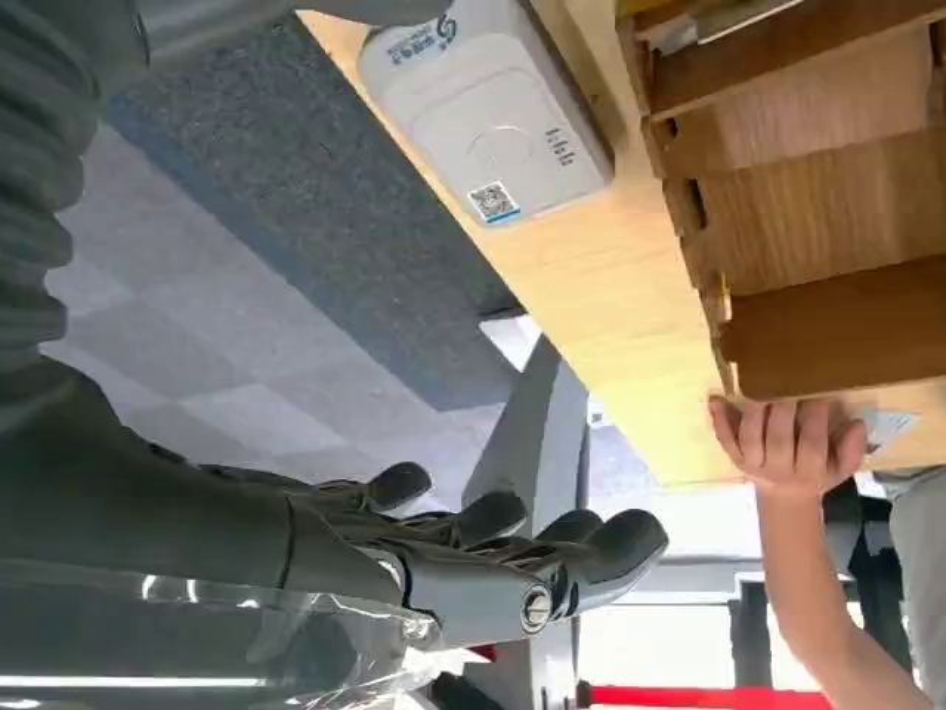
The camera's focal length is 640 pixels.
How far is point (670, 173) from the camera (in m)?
0.26
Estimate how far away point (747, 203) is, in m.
0.29
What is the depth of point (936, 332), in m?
0.26
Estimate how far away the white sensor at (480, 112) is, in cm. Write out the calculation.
Physical size ≈ 8.5 cm
Edges: (411, 144), (565, 75)
Size in pixels = √((565 - 411)² + (144 - 75)²) = 169 px
Depth = focal length × physical size / size in pixels = 640 × 8.5 / 169 = 32.2 cm
